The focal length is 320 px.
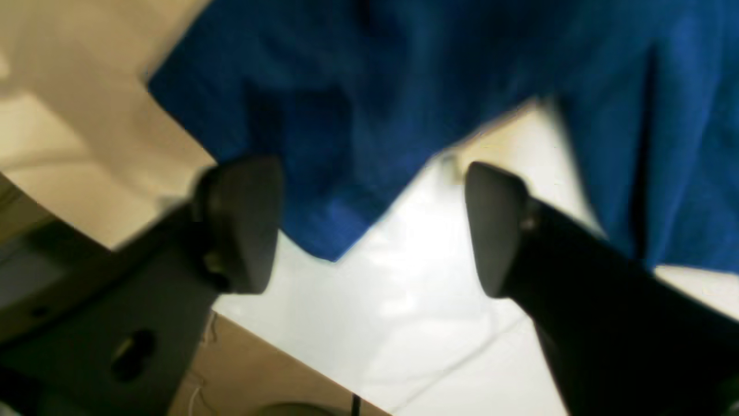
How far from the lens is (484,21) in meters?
0.108

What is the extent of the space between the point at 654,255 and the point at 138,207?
0.750ft

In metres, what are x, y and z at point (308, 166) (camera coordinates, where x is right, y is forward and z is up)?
(-0.025, 0.131, 0.017)

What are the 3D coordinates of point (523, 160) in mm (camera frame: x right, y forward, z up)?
(62, 127, 19)

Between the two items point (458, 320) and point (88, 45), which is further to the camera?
point (458, 320)

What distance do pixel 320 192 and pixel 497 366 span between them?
0.133 m

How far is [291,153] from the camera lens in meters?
0.129

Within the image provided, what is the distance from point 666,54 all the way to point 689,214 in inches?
2.80

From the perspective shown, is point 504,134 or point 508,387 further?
point 508,387

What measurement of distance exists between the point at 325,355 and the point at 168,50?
155mm

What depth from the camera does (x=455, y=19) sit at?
108 mm

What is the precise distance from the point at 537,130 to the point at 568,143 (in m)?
0.014

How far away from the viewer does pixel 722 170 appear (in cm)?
12.7

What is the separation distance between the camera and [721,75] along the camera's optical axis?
0.113 metres

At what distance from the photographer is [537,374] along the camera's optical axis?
0.172 m

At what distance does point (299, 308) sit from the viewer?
0.519 feet

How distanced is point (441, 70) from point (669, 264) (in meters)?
0.138

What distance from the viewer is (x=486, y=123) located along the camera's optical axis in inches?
4.78

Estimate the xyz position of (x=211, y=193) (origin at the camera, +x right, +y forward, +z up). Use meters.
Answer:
(-0.037, 0.073, 0.004)

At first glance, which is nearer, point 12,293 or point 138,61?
point 138,61

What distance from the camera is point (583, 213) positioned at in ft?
0.442
